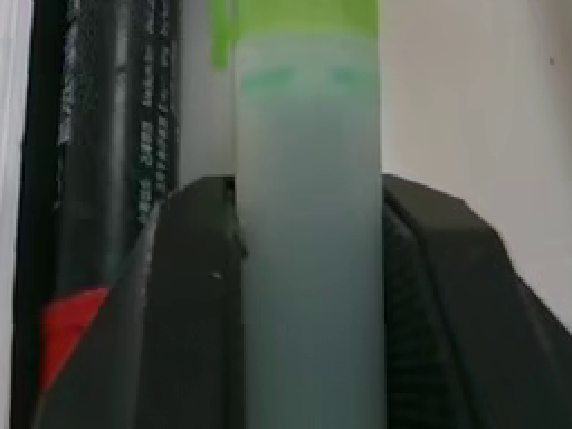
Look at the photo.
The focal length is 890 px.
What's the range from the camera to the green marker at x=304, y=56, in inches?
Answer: around 3.6 in
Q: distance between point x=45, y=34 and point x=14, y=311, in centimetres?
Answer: around 4.4 cm
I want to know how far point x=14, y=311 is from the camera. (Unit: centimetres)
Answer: around 11.5 cm
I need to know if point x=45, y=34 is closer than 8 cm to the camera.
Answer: nope
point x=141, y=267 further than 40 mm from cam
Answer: yep
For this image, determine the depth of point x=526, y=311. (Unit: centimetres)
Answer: around 7.3 cm
